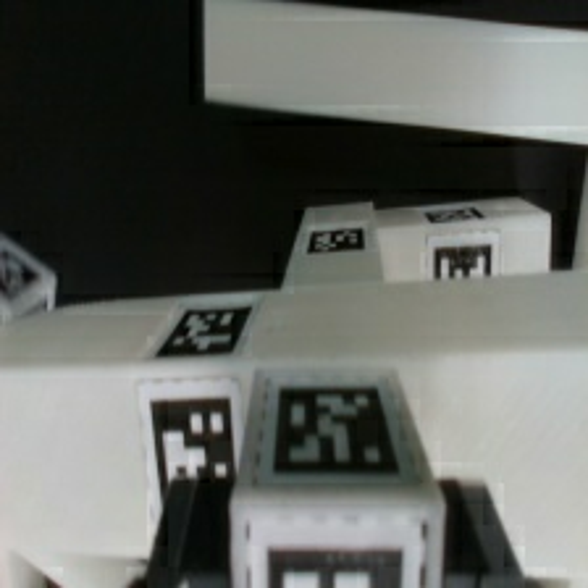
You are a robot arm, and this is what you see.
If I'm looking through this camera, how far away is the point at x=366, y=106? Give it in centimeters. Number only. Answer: 15.0
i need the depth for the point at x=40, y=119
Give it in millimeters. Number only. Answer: 198
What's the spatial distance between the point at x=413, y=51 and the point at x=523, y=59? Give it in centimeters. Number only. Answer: 3.7
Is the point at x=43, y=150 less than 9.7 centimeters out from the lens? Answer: no
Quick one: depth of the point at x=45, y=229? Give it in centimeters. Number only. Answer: 20.7
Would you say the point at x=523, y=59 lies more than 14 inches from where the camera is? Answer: no
